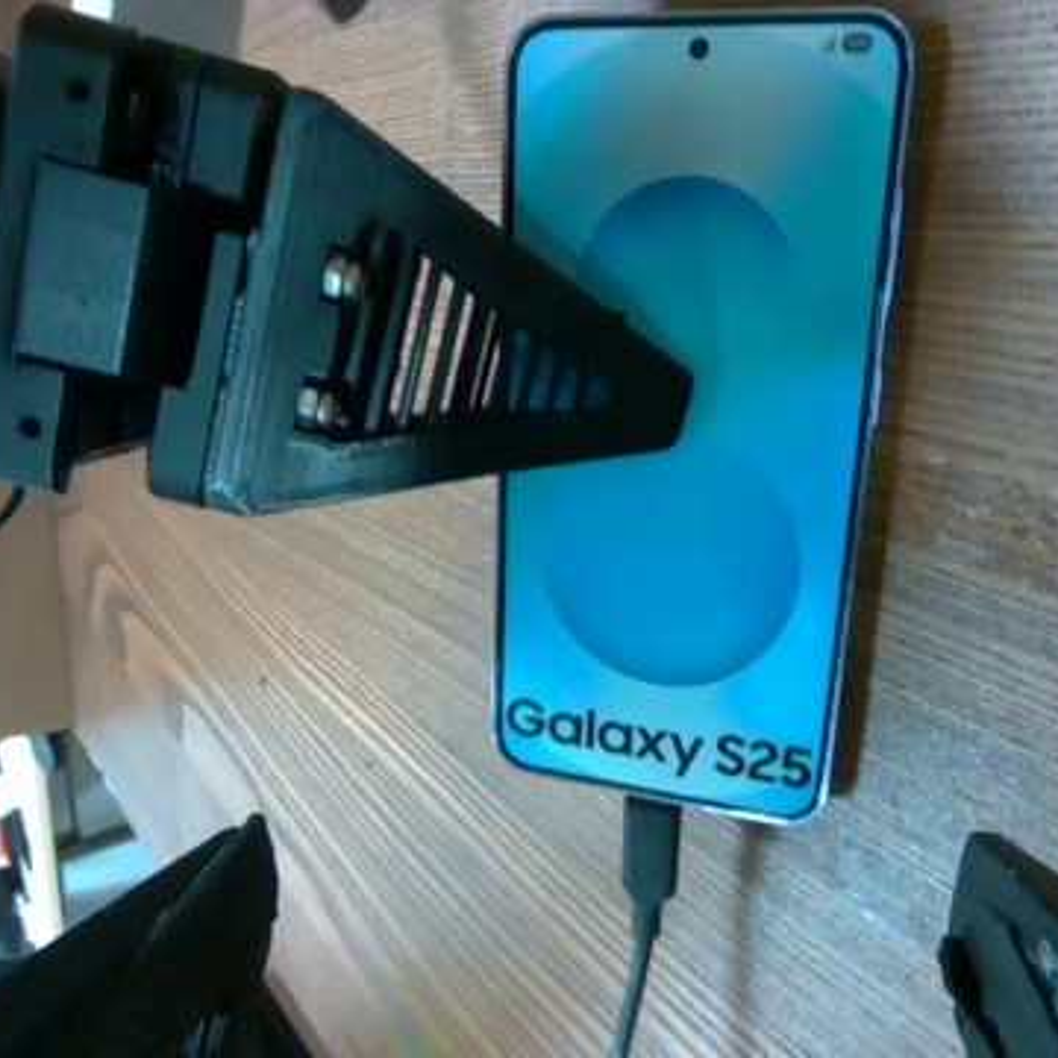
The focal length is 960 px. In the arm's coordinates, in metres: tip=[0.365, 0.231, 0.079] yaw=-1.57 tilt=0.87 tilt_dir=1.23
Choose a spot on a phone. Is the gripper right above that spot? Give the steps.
Phone: at (703, 127)
Going straight down, the gripper lands at: (1032, 678)
Offset right in the image ≈ -0.051 m
Offset up in the image ≈ 0.090 m
Image right, in the arm's axes = (cos(yaw), sin(yaw)) = (cos(-1.57), sin(-1.57)) = (0.001, -1.000)
Image up, in the arm's axes = (-sin(yaw), cos(yaw)) = (1.000, 0.001)
Move = offset right × image right + offset up × image up = -0.051 × (0.001, -1.000) + 0.090 × (1.000, 0.001) = (0.090, 0.051) m
Target = tip + move = (0.365, 0.231) + (0.090, 0.051) = (0.455, 0.282) m
Distance to move = √(0.090² + 0.051²) = 0.103 m
Lined up (within 0.02 m)? 0.103 ≥ 0.02, so no
